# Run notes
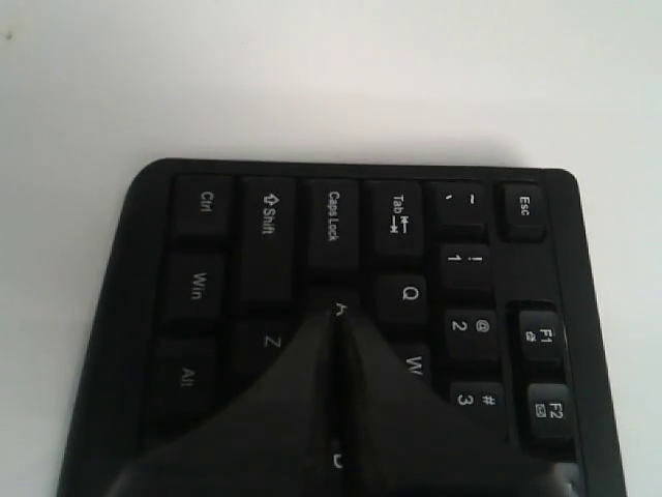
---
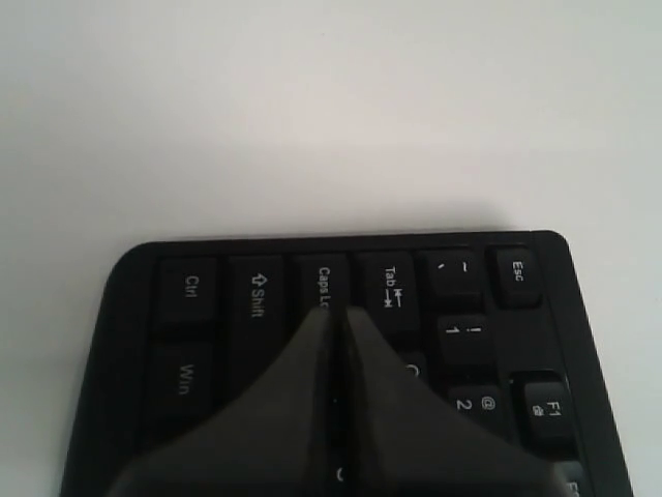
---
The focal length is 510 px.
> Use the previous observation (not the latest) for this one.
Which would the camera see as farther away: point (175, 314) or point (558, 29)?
Point (558, 29) is deeper.
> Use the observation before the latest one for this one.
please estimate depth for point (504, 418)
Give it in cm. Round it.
13 cm from the camera.
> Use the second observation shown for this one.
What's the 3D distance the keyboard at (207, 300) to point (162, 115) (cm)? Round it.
Roughly 8 cm.
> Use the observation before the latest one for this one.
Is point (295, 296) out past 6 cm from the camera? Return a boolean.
True
